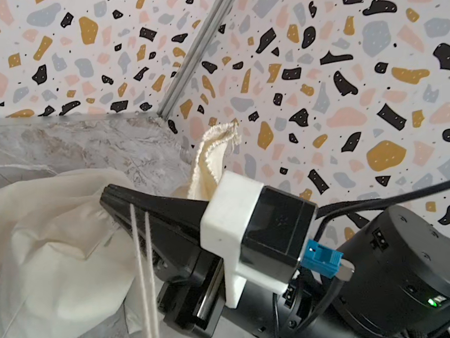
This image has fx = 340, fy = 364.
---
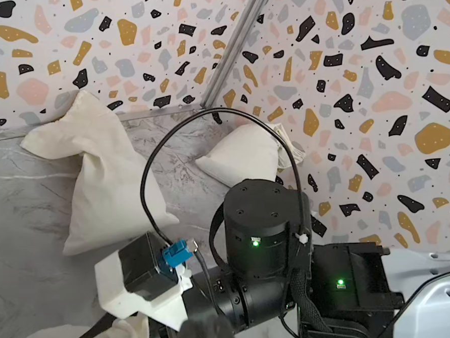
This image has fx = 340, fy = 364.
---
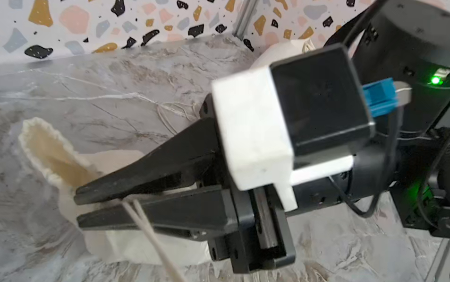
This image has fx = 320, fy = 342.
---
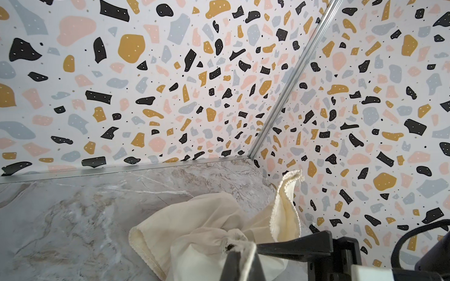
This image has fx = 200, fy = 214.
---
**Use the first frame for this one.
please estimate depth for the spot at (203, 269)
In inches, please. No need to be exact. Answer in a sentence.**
The distance from the camera to the spot at (203, 269) is 9 inches.

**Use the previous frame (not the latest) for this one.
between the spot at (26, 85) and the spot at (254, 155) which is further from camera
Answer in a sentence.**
Looking at the spot at (26, 85) and the spot at (254, 155), the one further back is the spot at (26, 85).

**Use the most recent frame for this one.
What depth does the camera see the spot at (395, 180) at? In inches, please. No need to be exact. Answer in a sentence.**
The distance between the lens and the spot at (395, 180) is 24 inches.

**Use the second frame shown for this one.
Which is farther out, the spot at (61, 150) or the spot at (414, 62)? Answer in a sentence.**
For the spot at (61, 150) versus the spot at (414, 62), the deeper object is the spot at (414, 62).

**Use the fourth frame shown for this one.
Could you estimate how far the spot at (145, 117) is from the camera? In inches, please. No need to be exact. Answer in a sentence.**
From where the picture was taken, the spot at (145, 117) is about 24 inches away.

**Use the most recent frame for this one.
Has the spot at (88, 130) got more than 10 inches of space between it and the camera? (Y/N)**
Y

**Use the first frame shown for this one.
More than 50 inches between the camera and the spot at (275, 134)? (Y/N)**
N

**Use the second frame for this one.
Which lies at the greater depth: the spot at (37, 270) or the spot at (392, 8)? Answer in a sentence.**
Of the spot at (37, 270) and the spot at (392, 8), the more remote from the camera is the spot at (392, 8).

